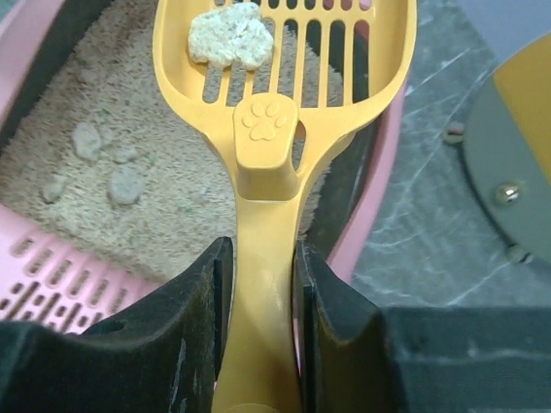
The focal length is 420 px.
1. Depth check: which is nearer the camera, pixel (229, 92) or pixel (17, 138)? Format: JSON
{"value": "pixel (229, 92)"}
2. whether pixel (141, 224) is farther from the viewer than pixel (165, 10)
Format: JSON
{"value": true}
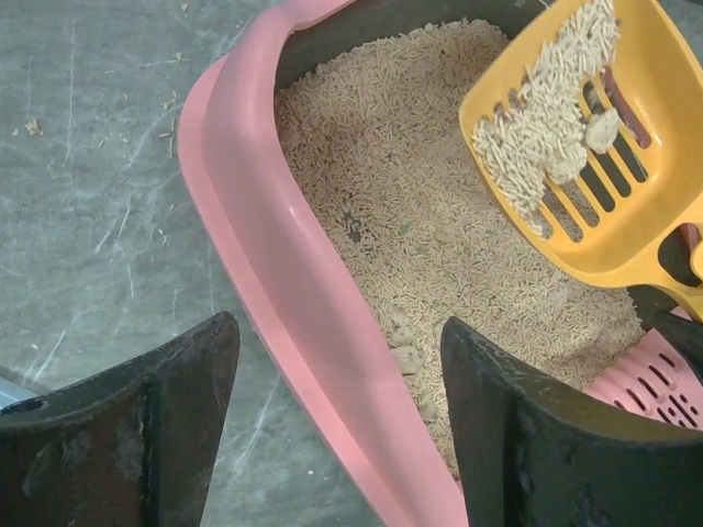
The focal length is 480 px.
3. Depth check: which is nearer the camera, pixel (573, 327) or pixel (243, 363)? Format: JSON
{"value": "pixel (243, 363)"}
4. whether pixel (391, 473) is farther from the viewer than pixel (28, 352)
Format: JSON
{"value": false}
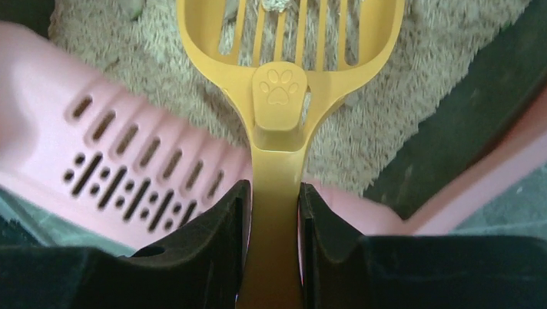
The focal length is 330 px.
5. Depth check: which is nearer the camera, pixel (204, 233) or pixel (367, 36)? Format: JSON
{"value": "pixel (204, 233)"}
